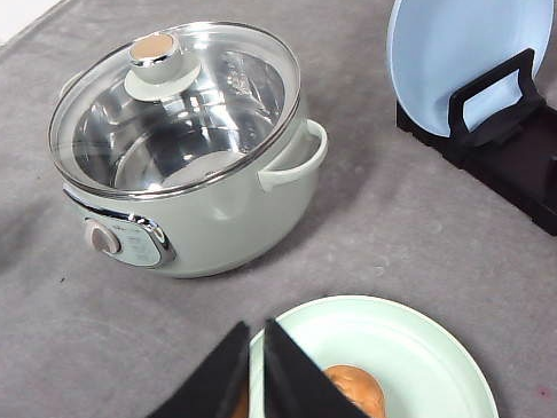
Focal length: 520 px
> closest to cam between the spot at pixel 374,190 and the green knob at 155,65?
The green knob at 155,65
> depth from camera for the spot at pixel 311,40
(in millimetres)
744 millimetres
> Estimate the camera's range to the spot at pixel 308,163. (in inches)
16.4 inches
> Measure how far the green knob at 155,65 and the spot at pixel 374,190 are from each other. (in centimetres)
25.5 centimetres
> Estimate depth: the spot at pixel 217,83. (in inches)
22.0 inches
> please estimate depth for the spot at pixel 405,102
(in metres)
0.511 metres
